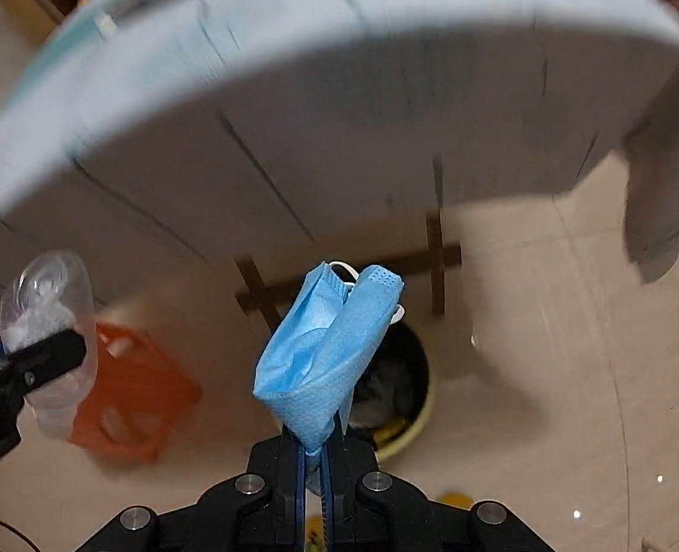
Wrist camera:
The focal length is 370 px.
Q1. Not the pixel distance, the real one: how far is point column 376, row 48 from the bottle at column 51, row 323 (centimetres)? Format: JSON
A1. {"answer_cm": 18.2}

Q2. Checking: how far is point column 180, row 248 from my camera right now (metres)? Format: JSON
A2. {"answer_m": 0.240}

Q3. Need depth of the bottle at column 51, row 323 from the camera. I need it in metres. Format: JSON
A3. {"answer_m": 0.122}

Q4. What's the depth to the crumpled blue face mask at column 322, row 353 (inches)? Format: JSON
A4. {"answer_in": 3.9}

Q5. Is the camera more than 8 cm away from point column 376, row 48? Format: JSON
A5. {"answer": true}

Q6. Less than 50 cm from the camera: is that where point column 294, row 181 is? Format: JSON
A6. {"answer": true}

